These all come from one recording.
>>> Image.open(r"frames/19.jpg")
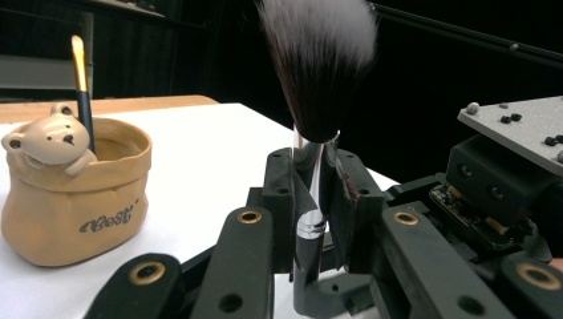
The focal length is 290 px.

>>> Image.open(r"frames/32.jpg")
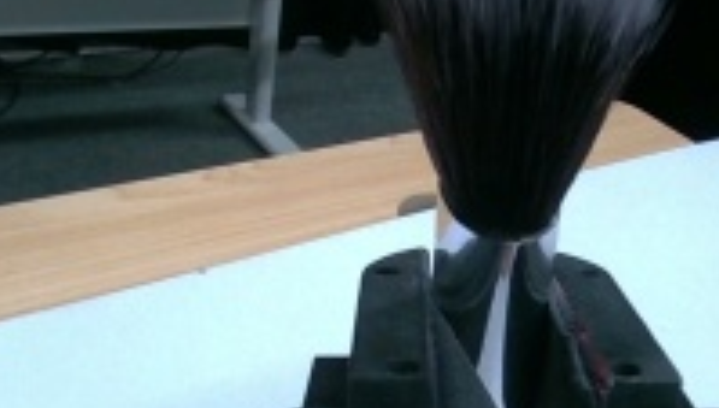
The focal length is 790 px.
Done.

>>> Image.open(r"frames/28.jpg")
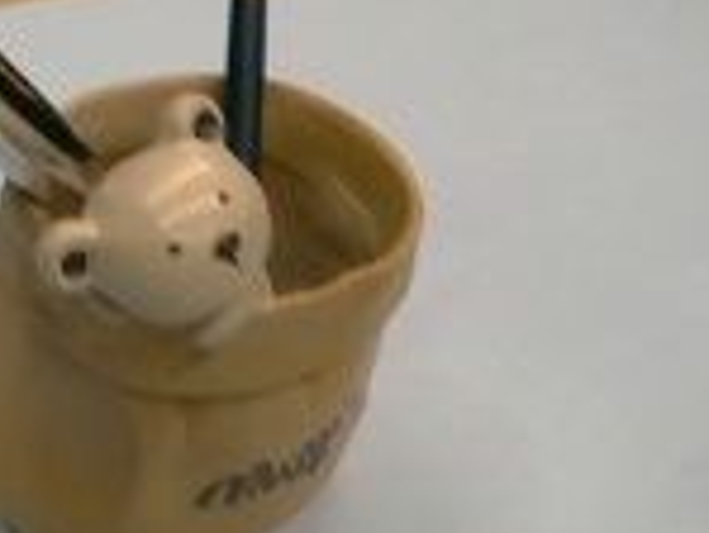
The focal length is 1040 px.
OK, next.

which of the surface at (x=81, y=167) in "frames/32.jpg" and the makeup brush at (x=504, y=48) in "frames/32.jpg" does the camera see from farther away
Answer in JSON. {"result": "surface at (x=81, y=167) in \"frames/32.jpg\""}
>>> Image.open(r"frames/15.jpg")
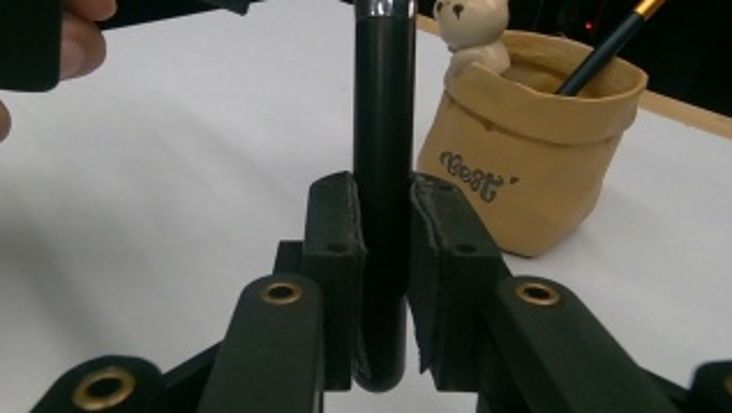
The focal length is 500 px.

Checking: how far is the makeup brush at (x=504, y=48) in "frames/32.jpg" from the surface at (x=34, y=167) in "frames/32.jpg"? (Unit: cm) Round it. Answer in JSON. {"result_cm": 165}
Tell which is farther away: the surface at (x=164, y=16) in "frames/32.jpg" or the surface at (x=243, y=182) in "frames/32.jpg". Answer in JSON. {"result": "surface at (x=164, y=16) in \"frames/32.jpg\""}
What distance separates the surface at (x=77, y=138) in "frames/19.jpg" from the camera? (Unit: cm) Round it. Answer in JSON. {"result_cm": 15}
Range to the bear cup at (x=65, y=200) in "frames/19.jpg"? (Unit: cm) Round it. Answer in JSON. {"result_cm": 17}
